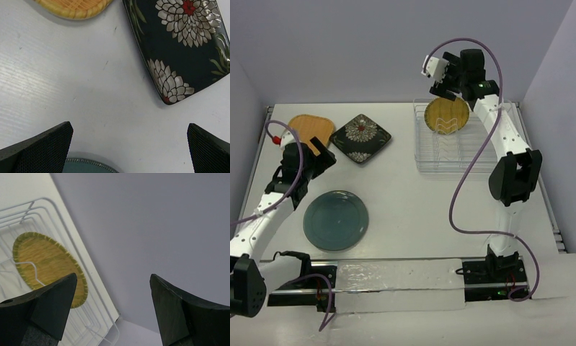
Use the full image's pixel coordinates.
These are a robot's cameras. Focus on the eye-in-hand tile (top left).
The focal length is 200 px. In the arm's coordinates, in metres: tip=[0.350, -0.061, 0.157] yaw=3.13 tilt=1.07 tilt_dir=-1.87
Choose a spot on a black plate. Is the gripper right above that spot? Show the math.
Black plate: at (181, 32)
Spot straight below the gripper: (84, 124)
Offset right in the image ≈ 0.159 m
Offset up in the image ≈ 0.161 m
Image right, in the arm's axes = (cos(yaw), sin(yaw)) = (cos(3.13), sin(3.13)) = (-1.000, 0.012)
Image up, in the arm's axes = (-sin(yaw), cos(yaw)) = (-0.012, -1.000)
Move = offset right · image right + offset up · image up = 0.159 · (-1.000, 0.012) + 0.161 · (-0.012, -1.000) = (-0.161, -0.159) m
New position = tip + move = (0.350, -0.061) + (-0.161, -0.159) = (0.189, -0.220) m
Distance to move = √((-0.161)² + (-0.159)²) = 0.226 m
Lined up (within 0.02 m)? 0.226 ≥ 0.02, so no
